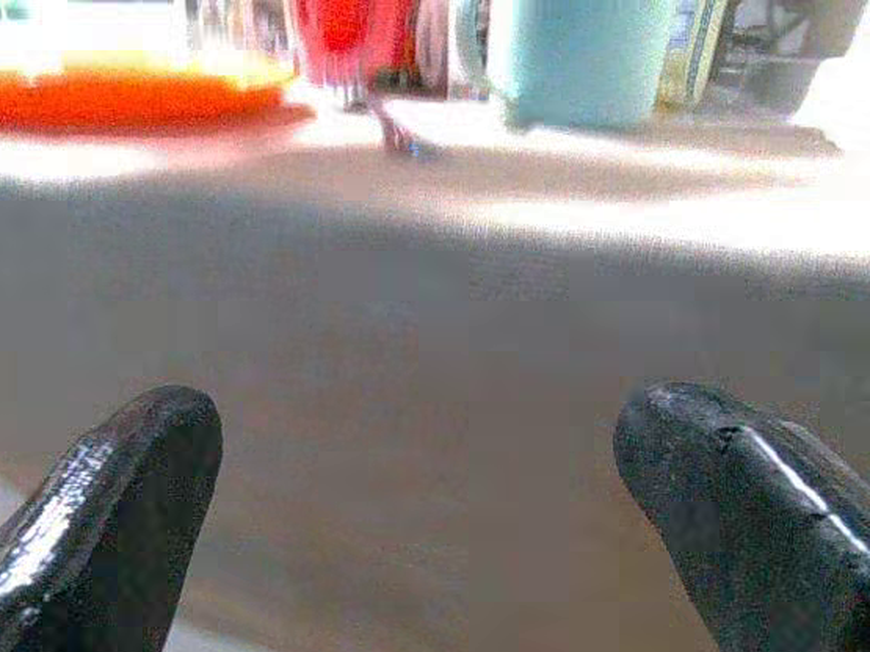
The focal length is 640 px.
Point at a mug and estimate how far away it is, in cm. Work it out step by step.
Pixel: (568, 61)
Edge pixels: (461, 64), (662, 64)
Span in pixels = 662 − 461 = 201 px
Actual span ≈ 8.8 cm
Distance = focal length × actual span / span in pixels = 640 × 8.8 / 201 = 28.0 cm
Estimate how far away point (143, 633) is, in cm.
7.1
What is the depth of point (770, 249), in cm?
12.5
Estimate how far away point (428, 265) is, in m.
0.144
